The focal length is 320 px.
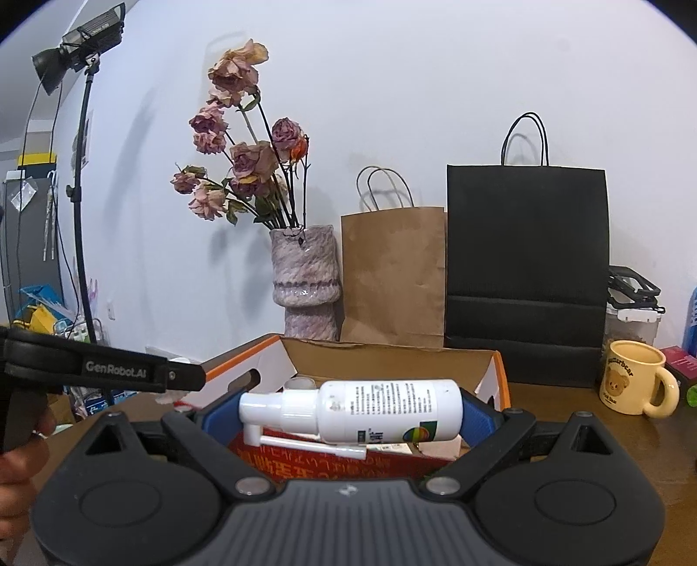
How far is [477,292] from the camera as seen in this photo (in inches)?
17.57

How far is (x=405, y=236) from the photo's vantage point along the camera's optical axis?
525 millimetres

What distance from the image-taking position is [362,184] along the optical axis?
597 millimetres

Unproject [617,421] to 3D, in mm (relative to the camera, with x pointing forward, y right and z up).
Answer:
(287, 338, -135)

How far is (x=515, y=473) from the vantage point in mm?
56

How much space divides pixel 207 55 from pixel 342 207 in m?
0.734

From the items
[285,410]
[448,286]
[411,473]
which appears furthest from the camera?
[448,286]

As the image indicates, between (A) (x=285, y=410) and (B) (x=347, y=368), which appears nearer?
(A) (x=285, y=410)

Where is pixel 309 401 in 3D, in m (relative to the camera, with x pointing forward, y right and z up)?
(0.120, -0.015, -0.033)

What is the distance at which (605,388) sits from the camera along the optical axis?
0.332 m

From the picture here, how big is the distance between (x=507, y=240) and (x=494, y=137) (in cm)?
21.2

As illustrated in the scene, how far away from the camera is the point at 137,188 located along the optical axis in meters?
0.971

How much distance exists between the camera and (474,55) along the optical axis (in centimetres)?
42.5

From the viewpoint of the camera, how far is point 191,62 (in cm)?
72.4

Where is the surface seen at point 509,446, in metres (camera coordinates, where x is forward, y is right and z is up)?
(0.069, 0.039, -0.033)

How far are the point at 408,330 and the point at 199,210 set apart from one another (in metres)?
0.427

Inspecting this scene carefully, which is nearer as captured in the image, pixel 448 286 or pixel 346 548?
pixel 346 548

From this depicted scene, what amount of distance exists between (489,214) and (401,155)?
0.227m

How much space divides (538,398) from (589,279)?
0.596 feet

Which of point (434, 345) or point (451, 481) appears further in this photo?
point (434, 345)

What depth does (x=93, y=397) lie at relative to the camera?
4.231 feet

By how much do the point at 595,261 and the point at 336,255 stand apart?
47.2 cm

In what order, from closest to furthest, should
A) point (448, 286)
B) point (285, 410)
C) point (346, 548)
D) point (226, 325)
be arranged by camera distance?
point (346, 548), point (285, 410), point (448, 286), point (226, 325)
